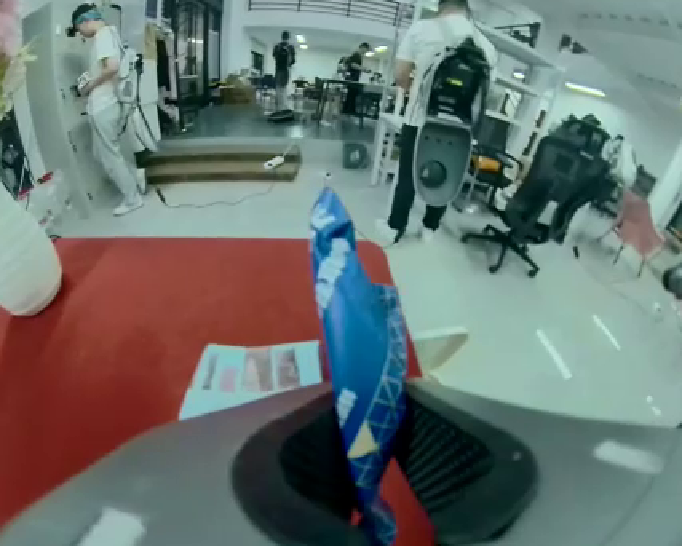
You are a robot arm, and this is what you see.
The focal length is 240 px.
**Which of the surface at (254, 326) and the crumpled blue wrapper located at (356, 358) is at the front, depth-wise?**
the crumpled blue wrapper located at (356, 358)

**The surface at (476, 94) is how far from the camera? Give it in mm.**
about 929 millimeters

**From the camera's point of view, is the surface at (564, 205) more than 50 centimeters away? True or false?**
true

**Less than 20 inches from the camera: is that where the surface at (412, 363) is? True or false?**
true

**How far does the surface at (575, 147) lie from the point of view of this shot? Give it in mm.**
about 828 millimeters

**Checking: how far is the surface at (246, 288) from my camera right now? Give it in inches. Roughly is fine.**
about 10 inches

